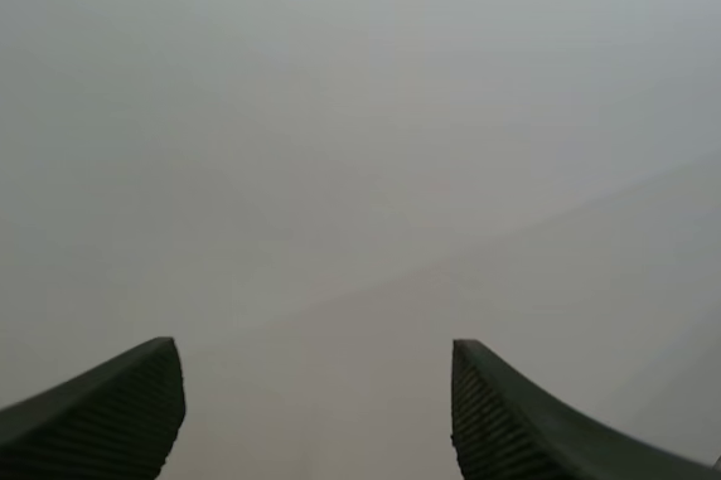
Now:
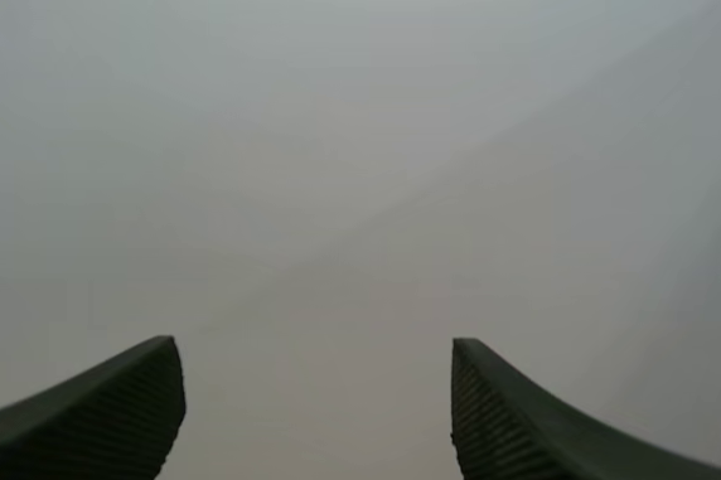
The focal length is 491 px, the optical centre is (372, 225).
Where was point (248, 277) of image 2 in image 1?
[231, 324]
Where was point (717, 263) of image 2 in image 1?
[694, 374]
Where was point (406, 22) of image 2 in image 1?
[437, 101]
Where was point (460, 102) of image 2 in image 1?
[477, 190]
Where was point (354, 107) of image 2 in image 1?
[367, 178]
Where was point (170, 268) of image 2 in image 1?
[152, 305]
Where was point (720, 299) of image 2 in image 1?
[688, 405]
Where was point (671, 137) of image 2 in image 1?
[679, 254]
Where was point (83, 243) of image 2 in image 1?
[65, 269]
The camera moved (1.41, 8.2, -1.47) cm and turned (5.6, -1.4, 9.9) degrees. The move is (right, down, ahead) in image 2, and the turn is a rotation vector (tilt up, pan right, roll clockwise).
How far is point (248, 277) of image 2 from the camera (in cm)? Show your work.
Match in image 1: (231, 324)
Lens distortion: small
Corrected for the turn = (231, 324) rotated by (-5.6, 1.4, -9.9) degrees = (264, 397)
Disparity in y = 397 - 277 = 120 px
Pixels from centre = 397 - 225 = 172 px
Depth = (focal length · move down - pixels from centre · move ahead) / disparity = (491 · 8.2 - 172 · (-1.47)) / 120 = (4026.2 - (-252.84)) / 120 = 4279.04 / 120 = 35.7 cm
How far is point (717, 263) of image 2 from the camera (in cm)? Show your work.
Match in image 1: (694, 374)
Lens distortion: small
Corrected for the turn = (694, 374) rotated by (-5.6, 1.4, -9.9) degrees = (748, 369)
Disparity in y = 369 - 263 = 106 px
Pixels from centre = 369 - 225 = 144 px
Depth = (focal length · move down - pixels from centre · move ahead) / disparity = (491 · 8.2 - 144 · (-1.47)) / 106 = (4026.2 - (-211.68)) / 106 = 4237.88 / 106 = 40.0 cm
